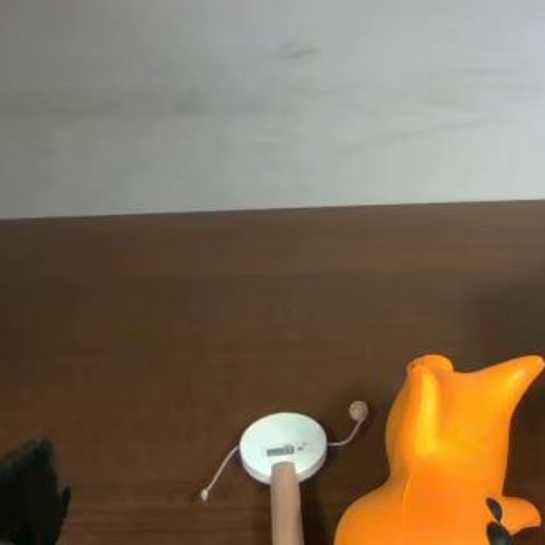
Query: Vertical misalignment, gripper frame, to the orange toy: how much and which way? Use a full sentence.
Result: The gripper's vertical error to the orange toy, expressed in its own frame, is 10.4 centimetres down.
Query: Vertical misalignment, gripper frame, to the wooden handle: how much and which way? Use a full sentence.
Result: The gripper's vertical error to the wooden handle, expressed in its own frame, is 14.8 centimetres down.
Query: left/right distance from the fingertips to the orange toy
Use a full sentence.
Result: Taken left-right from the claw, the orange toy is located 4.3 centimetres to the right.
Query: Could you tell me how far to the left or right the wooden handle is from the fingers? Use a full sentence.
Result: Centering the tool tip on the wooden handle calls for a sideways translation of 1.7 centimetres to the left.
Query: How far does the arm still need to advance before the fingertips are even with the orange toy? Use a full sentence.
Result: Counting only the direction the gripper points, the orange toy is ahead of the jaw tips by 7.3 centimetres.
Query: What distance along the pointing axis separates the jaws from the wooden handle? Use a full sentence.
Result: The wooden handle lies ahead of the gripper tips, along the gripper axis, by 10.5 centimetres.
